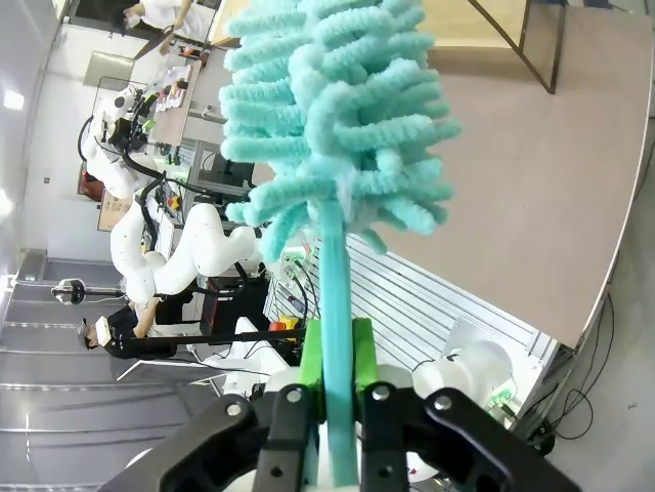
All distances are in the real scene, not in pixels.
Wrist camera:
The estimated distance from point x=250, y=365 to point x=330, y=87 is 128.3 centimetres.
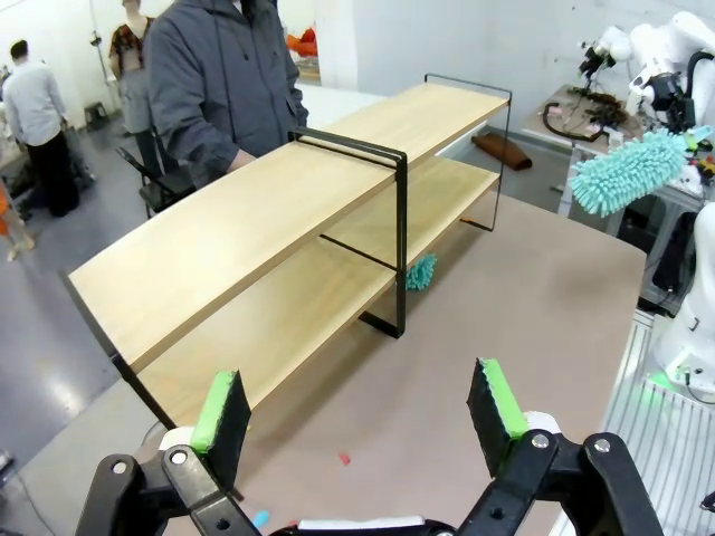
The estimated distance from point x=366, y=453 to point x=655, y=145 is 75.0 centimetres.
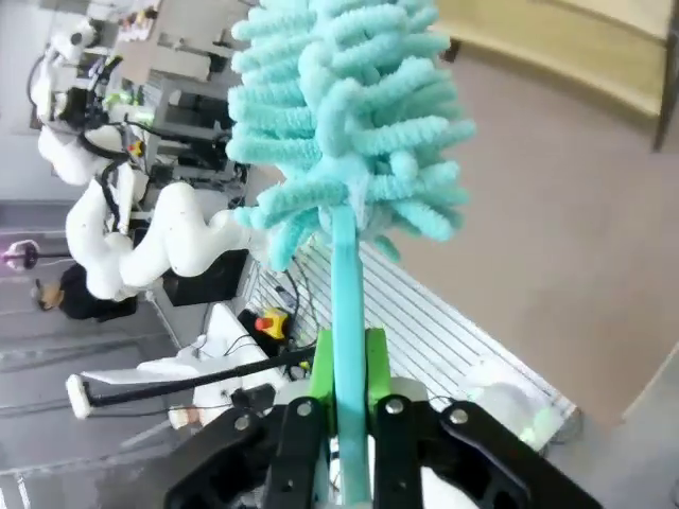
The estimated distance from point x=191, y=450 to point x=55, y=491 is 302.7 centimetres.
